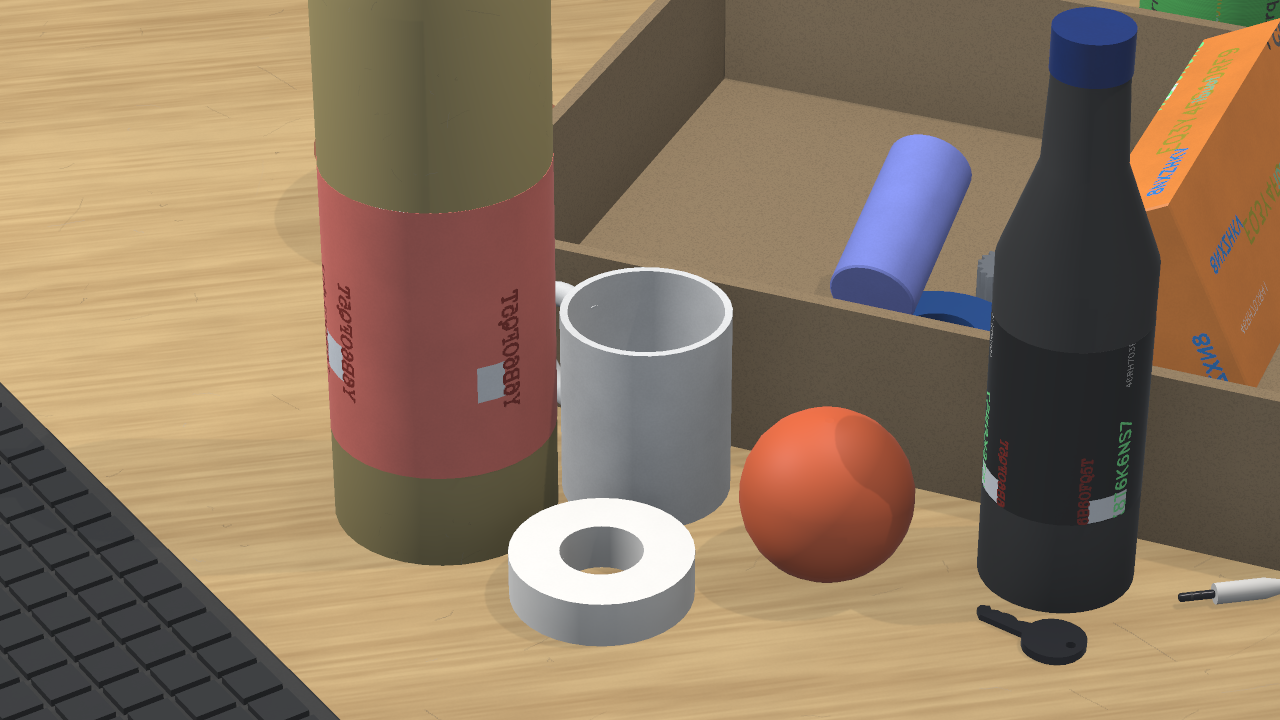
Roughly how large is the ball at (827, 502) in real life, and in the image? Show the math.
Real size ~ 6.5 cm
Opposite edges: (827, 407), (827, 582)
Size in pixels = 582 - 407 = 175 px
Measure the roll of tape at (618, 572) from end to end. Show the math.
Real size ~ 6.9 cm
Opposite edges: (508, 572), (694, 572)
Size in pixels = 694 - 508 = 186 px
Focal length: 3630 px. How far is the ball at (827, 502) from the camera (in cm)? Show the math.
Distance = focal length * real size / size in pixels = 3630 * 6.5 / 175 = 134.8 cm
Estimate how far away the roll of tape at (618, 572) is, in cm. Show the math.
Distance = focal length * real size / size in pixels = 3630 * 6.9 / 186 = 134.7 cm
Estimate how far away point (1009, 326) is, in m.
1.315
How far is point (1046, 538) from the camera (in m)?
1.349
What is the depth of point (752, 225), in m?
1.611
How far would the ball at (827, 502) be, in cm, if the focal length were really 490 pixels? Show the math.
Distance = focal length * real size / size in pixels = 490 * 6.5 / 175 = 18.2 cm
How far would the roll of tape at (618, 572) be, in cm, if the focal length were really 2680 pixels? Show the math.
Distance = focal length * real size / size in pixels = 2680 * 6.9 / 186 = 99.4 cm
